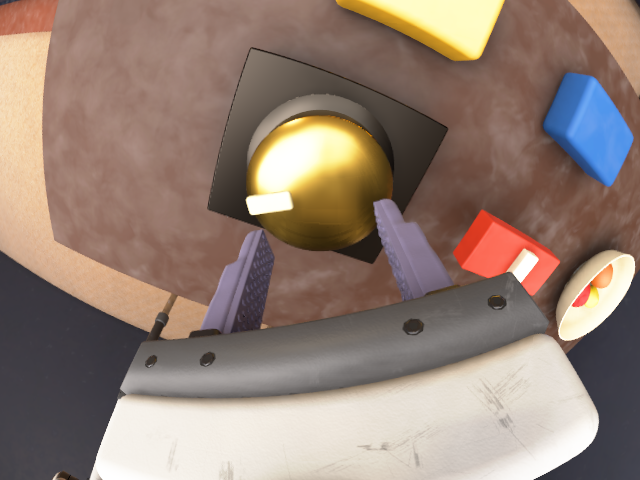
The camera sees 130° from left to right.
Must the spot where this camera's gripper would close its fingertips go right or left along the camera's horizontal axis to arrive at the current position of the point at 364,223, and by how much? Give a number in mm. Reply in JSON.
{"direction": "right", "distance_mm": 27}

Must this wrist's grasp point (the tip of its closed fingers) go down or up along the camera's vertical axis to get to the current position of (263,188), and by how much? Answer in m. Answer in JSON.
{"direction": "up", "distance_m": 0.026}

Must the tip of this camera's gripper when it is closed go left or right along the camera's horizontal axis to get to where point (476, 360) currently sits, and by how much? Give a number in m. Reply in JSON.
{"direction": "right", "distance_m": 0.029}

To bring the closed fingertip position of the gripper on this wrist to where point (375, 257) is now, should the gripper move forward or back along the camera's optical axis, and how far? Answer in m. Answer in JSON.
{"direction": "forward", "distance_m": 0.103}

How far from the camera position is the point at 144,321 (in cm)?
160.9

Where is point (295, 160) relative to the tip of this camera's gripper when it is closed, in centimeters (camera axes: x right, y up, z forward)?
(-1.5, 4.0, 0.0)

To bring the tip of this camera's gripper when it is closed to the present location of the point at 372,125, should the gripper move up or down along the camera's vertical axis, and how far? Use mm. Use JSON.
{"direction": "up", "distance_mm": 76}

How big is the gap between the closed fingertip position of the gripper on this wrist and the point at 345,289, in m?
0.205

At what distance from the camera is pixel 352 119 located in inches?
6.51

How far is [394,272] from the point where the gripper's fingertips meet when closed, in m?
0.052

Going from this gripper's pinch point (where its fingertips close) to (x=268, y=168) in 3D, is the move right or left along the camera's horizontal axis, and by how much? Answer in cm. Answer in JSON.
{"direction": "left", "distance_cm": 3.0}

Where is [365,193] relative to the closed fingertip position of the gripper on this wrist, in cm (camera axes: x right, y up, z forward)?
(2.6, 2.2, 1.0)

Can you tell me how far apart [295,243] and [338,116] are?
0.280 feet

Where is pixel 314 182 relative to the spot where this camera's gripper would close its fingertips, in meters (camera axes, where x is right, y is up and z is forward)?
(-0.004, 0.028, 0.007)

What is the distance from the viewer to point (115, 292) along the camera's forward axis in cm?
147.6

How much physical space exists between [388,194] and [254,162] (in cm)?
8.3

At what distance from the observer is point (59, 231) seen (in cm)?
30.6

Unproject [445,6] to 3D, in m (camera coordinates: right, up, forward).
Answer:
(0.090, 0.167, 0.138)

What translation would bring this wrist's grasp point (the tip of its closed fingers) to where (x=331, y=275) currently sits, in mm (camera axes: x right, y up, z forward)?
(13, -47, 179)

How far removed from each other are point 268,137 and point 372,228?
87mm
